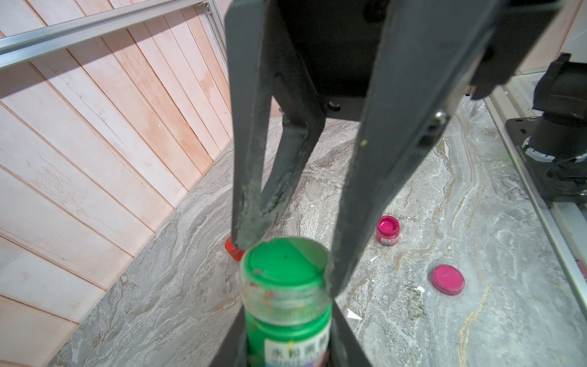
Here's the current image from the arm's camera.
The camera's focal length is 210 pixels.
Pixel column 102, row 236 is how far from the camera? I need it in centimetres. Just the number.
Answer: 43.7
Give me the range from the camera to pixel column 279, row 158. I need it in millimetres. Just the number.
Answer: 99
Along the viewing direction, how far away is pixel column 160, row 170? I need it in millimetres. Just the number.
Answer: 537
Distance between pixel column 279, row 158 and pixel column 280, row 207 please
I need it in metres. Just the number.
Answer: 0.022
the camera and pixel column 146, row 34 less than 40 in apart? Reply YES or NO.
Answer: YES.
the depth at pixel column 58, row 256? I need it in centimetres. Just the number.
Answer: 38.0
